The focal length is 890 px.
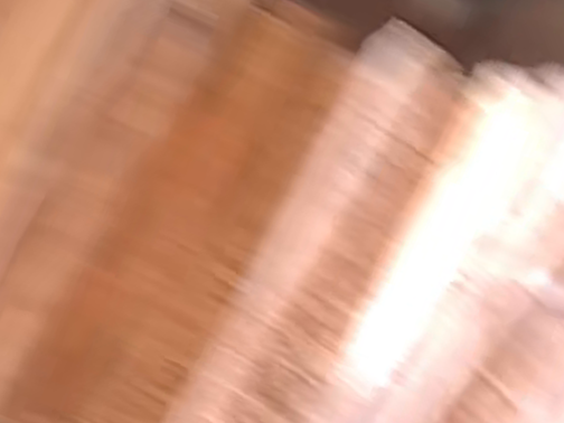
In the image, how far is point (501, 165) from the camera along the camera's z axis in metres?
0.807

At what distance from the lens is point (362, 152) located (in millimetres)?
866

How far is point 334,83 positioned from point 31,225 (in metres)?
0.383

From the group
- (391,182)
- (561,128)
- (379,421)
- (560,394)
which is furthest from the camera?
(391,182)

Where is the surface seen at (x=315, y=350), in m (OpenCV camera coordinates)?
(0.029, 0.123, 0.782)

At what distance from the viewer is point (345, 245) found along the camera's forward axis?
0.827 metres

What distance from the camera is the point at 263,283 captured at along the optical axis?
821 mm

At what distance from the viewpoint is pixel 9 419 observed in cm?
77.1

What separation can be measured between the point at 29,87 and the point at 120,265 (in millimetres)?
181

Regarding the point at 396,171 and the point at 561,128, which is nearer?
the point at 561,128

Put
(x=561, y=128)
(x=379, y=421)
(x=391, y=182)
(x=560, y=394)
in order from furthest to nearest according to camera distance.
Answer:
(x=391, y=182)
(x=561, y=128)
(x=379, y=421)
(x=560, y=394)

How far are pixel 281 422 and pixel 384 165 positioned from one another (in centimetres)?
26.6

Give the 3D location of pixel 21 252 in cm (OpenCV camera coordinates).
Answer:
(-22.9, 3.6, 77.2)

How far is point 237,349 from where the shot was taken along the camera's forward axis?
0.794m

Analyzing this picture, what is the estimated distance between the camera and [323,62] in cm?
98.6

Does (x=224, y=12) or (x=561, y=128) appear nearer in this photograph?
(x=561, y=128)

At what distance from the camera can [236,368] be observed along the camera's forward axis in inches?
31.00

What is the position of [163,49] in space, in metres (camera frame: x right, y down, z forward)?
(-0.113, -0.154, 0.851)

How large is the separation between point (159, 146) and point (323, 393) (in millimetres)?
270

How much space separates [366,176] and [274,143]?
139mm

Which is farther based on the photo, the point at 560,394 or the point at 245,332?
the point at 245,332

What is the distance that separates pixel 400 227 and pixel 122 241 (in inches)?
10.18

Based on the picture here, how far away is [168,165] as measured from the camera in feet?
2.722
